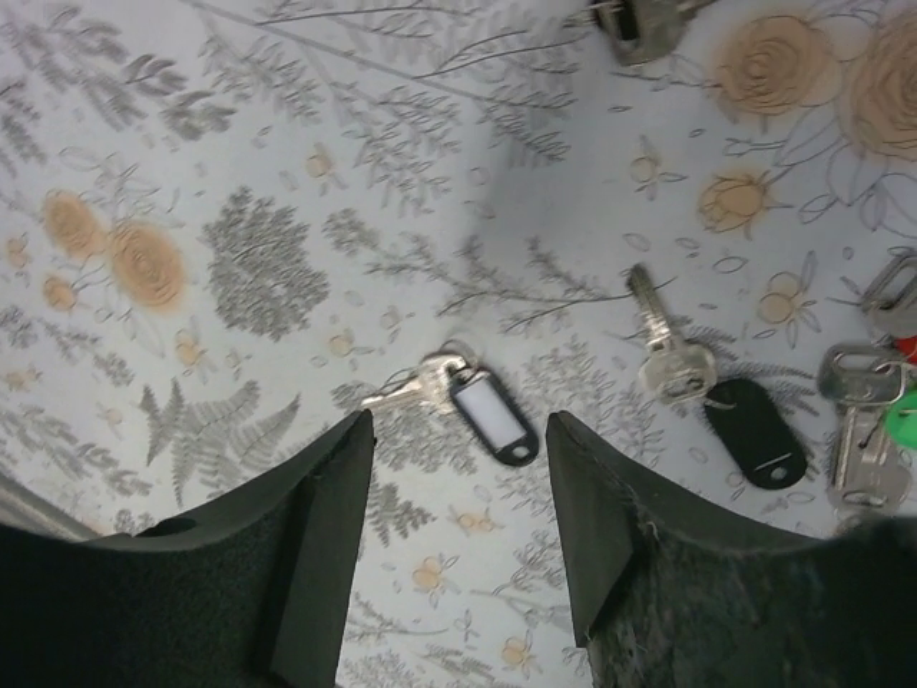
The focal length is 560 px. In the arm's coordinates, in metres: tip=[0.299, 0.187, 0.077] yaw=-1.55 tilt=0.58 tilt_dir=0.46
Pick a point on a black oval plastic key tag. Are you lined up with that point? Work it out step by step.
Black oval plastic key tag: pixel (742, 416)
Spot straight below the gripper: (514, 336)
Error right in the image ≈ 0.083 m
Error up in the image ≈ -0.022 m
Image right, in the arm's axes = (cos(yaw), sin(yaw)) = (cos(-1.55), sin(-1.55)) = (0.021, -1.000)
Image up, in the arm's axes = (-sin(yaw), cos(yaw)) = (1.000, 0.021)
Move = error right · image right + error up · image up = 0.083 · (0.021, -1.000) + (-0.022) · (1.000, 0.021) = (-0.020, -0.083) m
Goal = tip + move = (0.299, 0.187) + (-0.020, -0.083) = (0.279, 0.104) m
Length of the move = √((-0.020)² + (-0.083)²) = 0.085 m
Lined up (within 0.02 m)? 0.085 ≥ 0.02, so no
